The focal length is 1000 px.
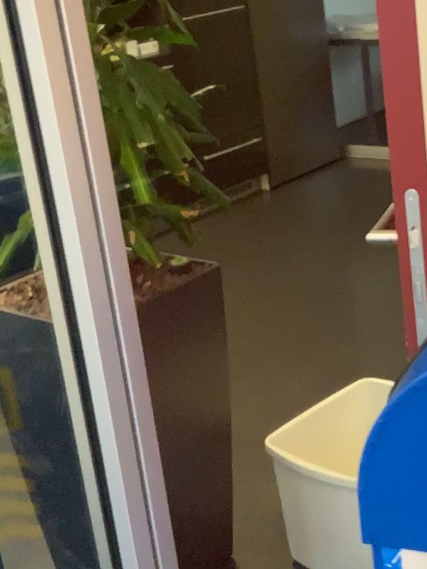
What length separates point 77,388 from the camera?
1.48m

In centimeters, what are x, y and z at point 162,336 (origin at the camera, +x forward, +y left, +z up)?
(223, 11, -11)

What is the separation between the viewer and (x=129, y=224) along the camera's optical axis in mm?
2070

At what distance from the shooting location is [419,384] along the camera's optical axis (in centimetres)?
97

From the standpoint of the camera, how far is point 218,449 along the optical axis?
2.27 meters

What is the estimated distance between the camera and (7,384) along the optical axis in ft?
6.39

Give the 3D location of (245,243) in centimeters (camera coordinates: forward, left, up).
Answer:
(204, -7, 8)

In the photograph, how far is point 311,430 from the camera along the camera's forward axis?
2.41m

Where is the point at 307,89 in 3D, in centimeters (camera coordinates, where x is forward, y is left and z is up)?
(200, -19, 40)

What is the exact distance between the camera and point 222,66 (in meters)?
1.92

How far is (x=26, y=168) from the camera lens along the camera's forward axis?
1.36 m

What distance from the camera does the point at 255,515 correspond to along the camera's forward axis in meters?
2.21

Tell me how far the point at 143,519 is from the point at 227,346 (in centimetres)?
65
